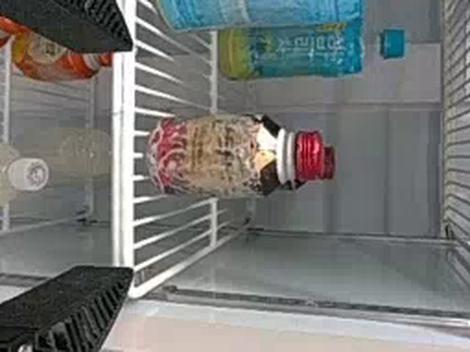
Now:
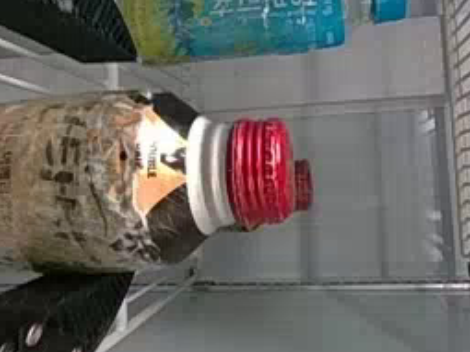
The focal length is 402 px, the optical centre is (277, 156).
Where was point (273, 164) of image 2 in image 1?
[315, 152]
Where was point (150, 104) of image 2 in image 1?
[261, 122]
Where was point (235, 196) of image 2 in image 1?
[297, 166]
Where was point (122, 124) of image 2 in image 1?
[251, 132]
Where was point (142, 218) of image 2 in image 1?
[258, 172]
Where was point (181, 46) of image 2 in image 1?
[256, 70]
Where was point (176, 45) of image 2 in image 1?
[253, 69]
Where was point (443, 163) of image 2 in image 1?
[435, 151]
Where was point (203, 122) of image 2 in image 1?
[283, 132]
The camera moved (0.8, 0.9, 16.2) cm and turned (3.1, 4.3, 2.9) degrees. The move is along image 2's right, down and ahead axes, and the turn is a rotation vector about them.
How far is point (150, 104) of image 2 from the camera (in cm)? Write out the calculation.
Match in image 1: (261, 122)
Lens distortion: small
With the camera's turn undone = (261, 122) rotated by (-3.1, -4.3, -2.9) degrees = (230, 145)
Disparity in x = 230 - 150 = 80 px
Pixels from centre = 230 - 277 = -47 px
Depth = (focal length * move right - pixels from centre * move ahead) / disparity = (402 * 0.8 - (-47) * 16.2) / 80 = (321.6 - (-761.4)) / 80 = 1083 / 80 = 13.5 cm
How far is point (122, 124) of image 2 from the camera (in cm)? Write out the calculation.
Match in image 1: (251, 132)
Lens distortion: small
With the camera's turn undone = (251, 132) rotated by (-3.1, -4.3, -2.9) degrees = (220, 156)
Disparity in x = 220 - 122 = 98 px
Pixels from centre = 220 - 277 = -57 px
Depth = (focal length * move right - pixels from centre * move ahead) / disparity = (402 * 0.8 - (-57) * 16.2) / 98 = (321.6 - (-923.4)) / 98 = 1245 / 98 = 12.7 cm
